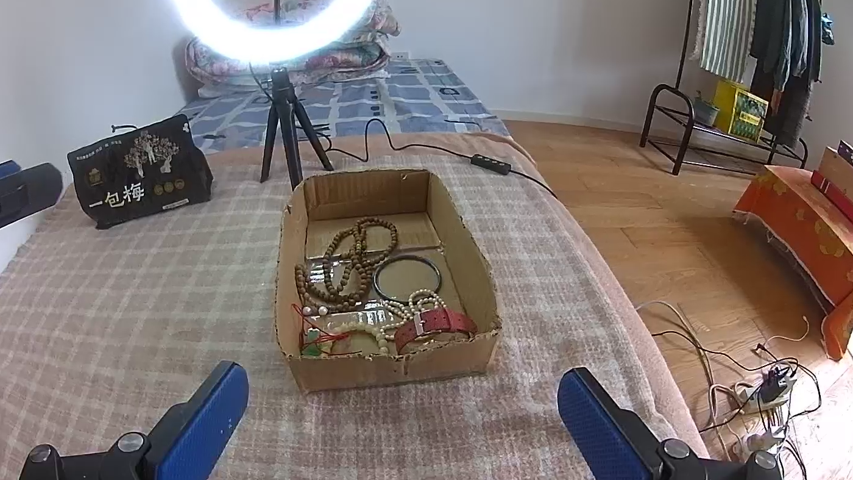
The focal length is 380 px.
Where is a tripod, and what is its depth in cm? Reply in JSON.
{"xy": [286, 108], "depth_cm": 47.1}
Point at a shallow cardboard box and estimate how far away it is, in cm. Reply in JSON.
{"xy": [412, 199], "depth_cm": 46.9}
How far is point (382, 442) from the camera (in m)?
0.254
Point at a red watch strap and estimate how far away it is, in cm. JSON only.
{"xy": [442, 320], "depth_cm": 26.9}
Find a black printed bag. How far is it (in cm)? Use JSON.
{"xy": [144, 171], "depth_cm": 47.2}
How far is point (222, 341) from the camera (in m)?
0.324
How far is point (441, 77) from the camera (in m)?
1.240
